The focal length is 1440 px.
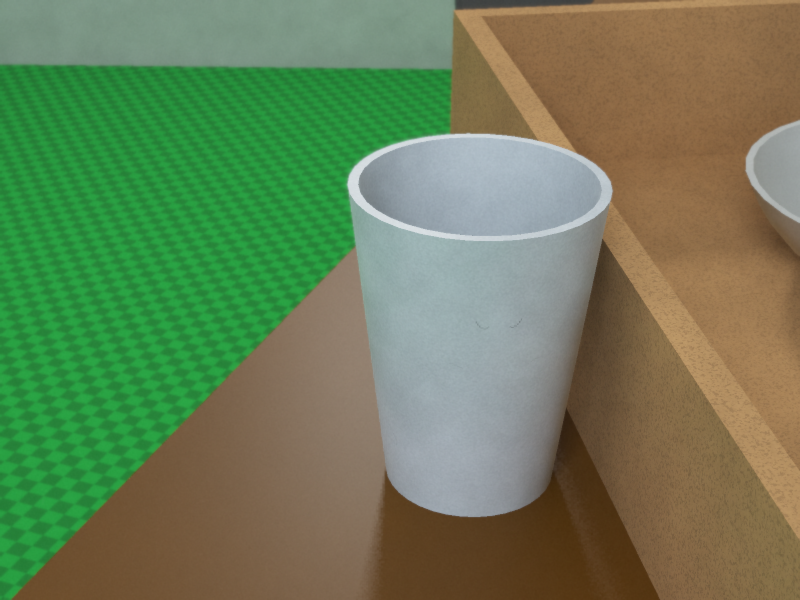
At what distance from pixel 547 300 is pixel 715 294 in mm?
179

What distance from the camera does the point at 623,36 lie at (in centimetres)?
64.0

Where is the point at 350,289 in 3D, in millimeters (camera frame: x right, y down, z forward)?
(-19, -4, 561)

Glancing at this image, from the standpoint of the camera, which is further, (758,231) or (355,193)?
(758,231)

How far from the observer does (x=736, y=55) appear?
2.144 feet

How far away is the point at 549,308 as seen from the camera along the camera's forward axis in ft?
1.30

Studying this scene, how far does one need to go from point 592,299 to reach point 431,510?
0.270ft

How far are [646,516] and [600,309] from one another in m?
0.07

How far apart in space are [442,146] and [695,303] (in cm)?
15.4

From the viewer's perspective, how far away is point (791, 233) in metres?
0.53

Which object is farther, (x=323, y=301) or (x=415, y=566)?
(x=323, y=301)

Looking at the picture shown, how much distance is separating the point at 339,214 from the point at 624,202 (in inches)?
66.88

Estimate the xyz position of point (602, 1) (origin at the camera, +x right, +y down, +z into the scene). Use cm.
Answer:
(12.7, -18.7, 90.2)

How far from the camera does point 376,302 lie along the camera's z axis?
40.8 centimetres

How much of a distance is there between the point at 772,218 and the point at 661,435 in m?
0.18

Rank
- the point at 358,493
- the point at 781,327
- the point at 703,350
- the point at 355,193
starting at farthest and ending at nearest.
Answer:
the point at 781,327 > the point at 358,493 > the point at 355,193 > the point at 703,350

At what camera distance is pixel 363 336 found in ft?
1.74

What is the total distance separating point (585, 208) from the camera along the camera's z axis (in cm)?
42.3

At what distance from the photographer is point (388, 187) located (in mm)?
433

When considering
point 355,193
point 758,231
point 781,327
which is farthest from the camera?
point 758,231

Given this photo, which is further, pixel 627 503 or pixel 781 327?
pixel 781 327

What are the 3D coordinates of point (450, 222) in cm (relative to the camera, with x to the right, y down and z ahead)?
(1.6, -2.4, 45.0)

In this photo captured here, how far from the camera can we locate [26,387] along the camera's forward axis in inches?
72.64
